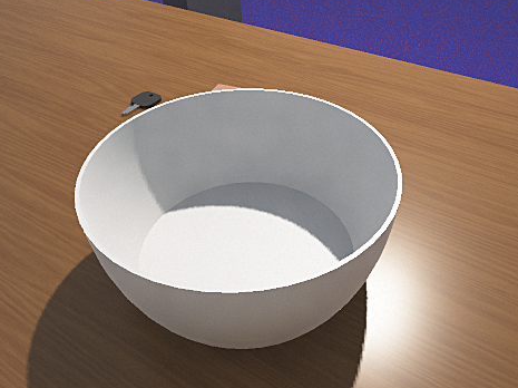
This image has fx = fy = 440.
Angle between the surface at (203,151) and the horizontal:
76 degrees
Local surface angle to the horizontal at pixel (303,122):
86 degrees
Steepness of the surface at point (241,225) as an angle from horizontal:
0 degrees
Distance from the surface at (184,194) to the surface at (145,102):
0.155 metres
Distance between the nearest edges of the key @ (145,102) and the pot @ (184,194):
0.133 metres
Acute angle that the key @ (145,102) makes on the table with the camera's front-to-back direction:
35 degrees
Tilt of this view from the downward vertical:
49 degrees
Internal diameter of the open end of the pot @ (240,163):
0.171 metres
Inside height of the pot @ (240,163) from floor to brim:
0.070 metres
